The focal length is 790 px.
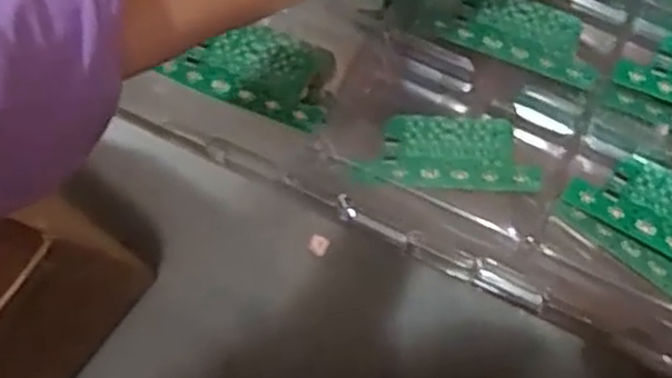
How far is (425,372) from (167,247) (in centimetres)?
37.9

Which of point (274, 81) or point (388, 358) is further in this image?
point (388, 358)

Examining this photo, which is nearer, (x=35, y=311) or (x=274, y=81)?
(x=274, y=81)

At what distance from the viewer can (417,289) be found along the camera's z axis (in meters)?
1.05

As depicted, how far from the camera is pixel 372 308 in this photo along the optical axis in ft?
3.49

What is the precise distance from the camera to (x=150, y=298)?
1.08 m

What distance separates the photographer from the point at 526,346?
1000 mm

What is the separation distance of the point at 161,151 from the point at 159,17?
2.519ft

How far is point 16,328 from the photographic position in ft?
3.44

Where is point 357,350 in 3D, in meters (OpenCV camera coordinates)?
(0.033, 0.215, 1.061)

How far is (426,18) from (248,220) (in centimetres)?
55.8

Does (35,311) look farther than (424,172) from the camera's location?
Yes

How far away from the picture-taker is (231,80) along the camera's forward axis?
1.916 ft

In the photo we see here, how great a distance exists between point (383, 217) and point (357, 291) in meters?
0.53

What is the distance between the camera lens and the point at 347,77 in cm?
61.3

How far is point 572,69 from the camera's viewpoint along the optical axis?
1.849 feet

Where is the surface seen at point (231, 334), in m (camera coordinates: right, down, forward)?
(-0.132, 0.192, 1.082)

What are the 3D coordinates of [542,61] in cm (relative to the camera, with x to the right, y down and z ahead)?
(15.5, -9.5, 57.2)

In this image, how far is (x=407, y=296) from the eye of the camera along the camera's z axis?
1056 millimetres

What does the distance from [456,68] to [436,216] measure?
0.359 feet

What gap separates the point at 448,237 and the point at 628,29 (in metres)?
0.20
